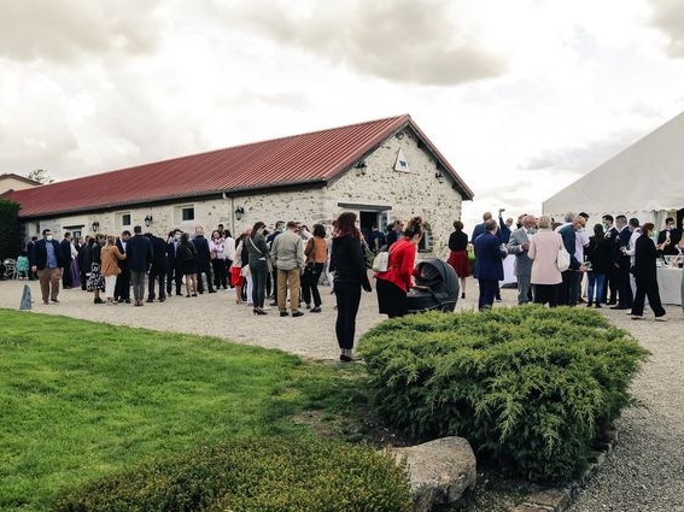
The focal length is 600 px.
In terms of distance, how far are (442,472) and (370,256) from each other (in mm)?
14454

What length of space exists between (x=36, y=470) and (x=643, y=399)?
526 cm

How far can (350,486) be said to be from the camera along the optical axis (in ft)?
8.87

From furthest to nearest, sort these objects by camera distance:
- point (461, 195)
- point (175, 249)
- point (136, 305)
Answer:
point (461, 195), point (175, 249), point (136, 305)

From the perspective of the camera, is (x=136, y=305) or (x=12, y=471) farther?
(x=136, y=305)

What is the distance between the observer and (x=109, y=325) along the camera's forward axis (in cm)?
988

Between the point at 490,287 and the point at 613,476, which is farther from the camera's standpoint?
the point at 490,287

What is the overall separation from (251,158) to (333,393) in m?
19.9

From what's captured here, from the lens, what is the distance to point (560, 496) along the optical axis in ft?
12.1

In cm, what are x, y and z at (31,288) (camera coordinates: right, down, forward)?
(-1037, 109, 2054)

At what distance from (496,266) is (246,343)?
497 centimetres

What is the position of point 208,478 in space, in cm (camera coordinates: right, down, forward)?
(-62, 104, 284)

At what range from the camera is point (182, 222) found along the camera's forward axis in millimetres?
23347

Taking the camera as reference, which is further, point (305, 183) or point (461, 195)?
point (461, 195)

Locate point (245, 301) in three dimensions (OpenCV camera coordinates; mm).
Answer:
(-2343, 1113, 14767)

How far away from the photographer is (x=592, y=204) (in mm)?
15444

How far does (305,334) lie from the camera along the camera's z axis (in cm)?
951

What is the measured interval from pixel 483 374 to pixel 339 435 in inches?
48.1

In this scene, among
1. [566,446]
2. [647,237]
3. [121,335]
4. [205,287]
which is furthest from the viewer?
[205,287]

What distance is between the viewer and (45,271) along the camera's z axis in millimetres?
14687

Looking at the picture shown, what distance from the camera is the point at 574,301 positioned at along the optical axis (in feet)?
40.7

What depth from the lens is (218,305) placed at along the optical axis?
1402 cm

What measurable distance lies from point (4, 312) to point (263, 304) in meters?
4.99
